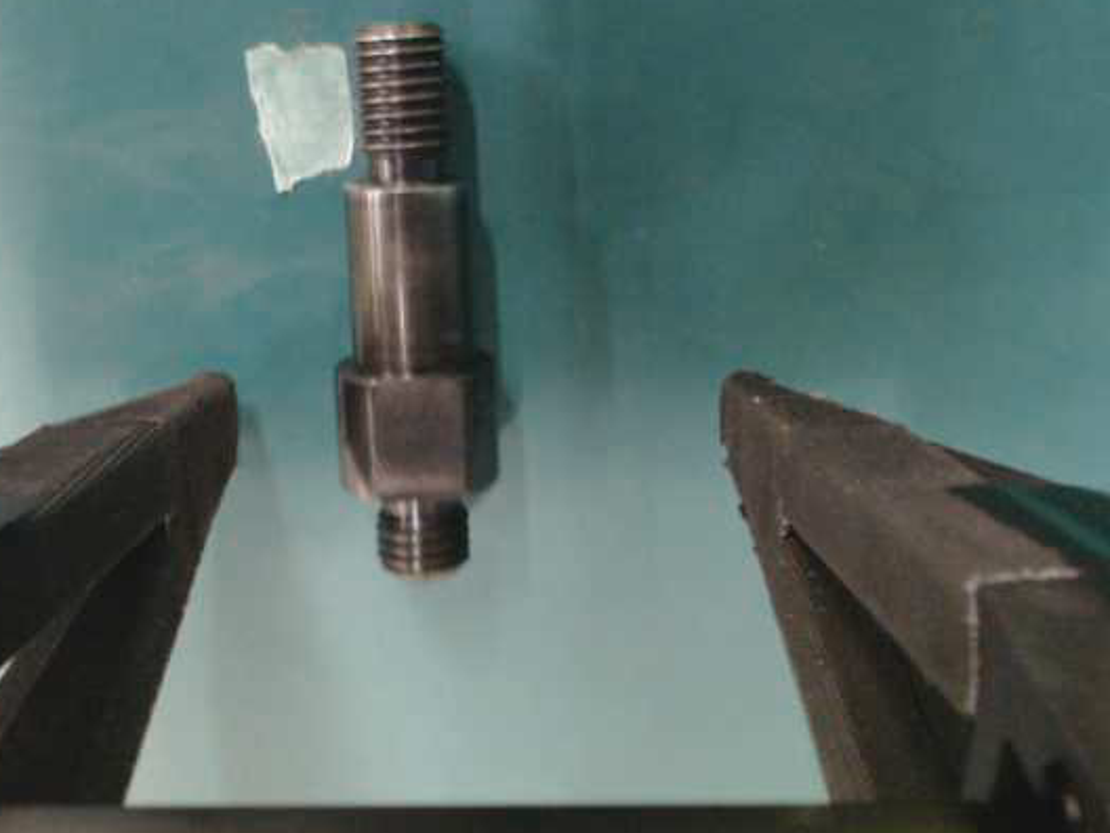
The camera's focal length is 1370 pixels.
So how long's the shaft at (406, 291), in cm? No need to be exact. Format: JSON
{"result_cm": 6}

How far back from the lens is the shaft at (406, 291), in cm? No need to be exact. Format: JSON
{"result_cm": 15}

